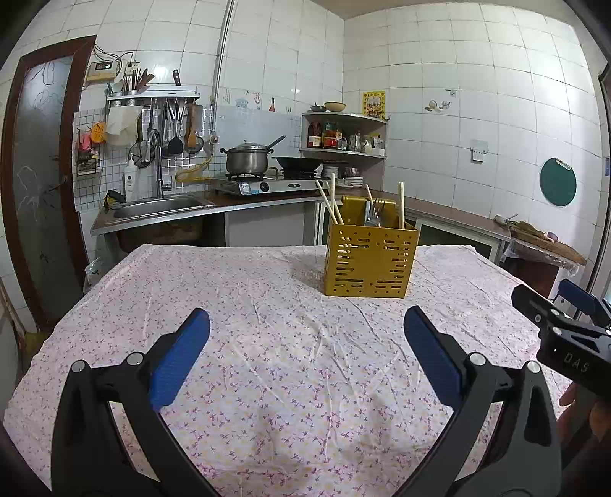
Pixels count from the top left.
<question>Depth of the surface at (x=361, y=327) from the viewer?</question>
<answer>roughly 33 cm</answer>
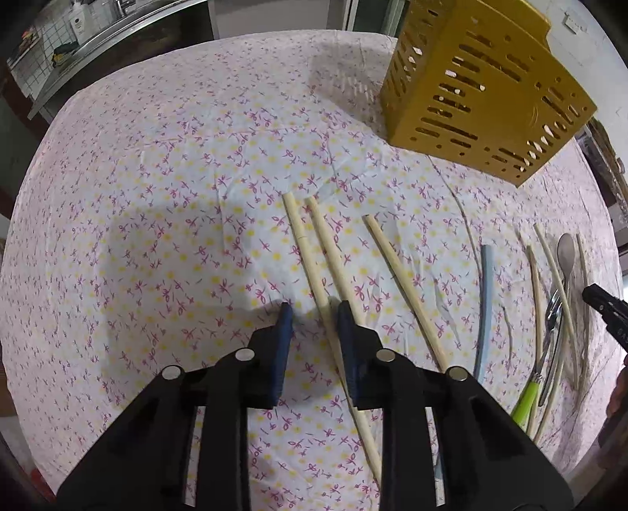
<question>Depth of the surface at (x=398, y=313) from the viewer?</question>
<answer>roughly 13 cm</answer>
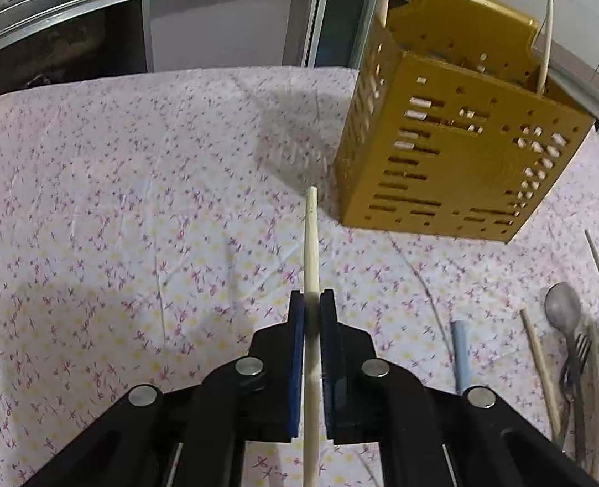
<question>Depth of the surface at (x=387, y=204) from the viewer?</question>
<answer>roughly 22 cm</answer>
